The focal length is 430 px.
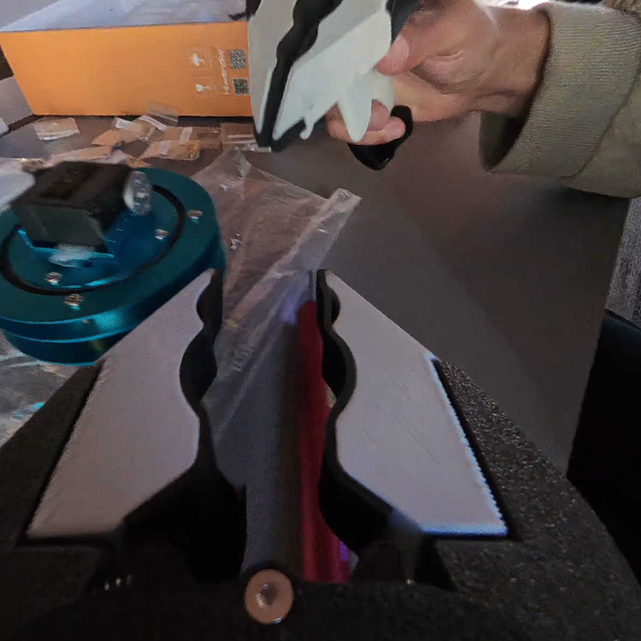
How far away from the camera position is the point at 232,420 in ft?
0.713

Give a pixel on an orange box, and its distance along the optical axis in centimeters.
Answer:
(122, 67), 42.4 centimeters

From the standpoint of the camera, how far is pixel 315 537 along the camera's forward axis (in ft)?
0.552

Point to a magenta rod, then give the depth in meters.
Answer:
(309,363), 0.221 meters

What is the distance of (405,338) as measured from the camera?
10.5 cm

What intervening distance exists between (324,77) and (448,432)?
5.36 inches

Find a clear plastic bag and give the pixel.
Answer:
[265,241]

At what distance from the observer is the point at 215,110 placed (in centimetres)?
44.8

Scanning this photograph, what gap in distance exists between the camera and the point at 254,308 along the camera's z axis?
26.7 centimetres

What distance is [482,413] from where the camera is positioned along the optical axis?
0.283 ft

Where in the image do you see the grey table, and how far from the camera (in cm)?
(458, 246), 31.1 cm

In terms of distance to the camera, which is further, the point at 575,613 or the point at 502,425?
the point at 502,425

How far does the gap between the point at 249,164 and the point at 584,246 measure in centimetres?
25.2

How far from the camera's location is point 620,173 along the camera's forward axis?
0.309 m

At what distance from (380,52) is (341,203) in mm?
161

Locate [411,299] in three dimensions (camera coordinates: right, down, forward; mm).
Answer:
(54, -14, 276)

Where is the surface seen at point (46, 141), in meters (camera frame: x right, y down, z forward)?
(-0.294, -0.191, 0.430)

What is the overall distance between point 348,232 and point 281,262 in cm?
6.2

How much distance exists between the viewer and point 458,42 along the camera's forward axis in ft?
0.767
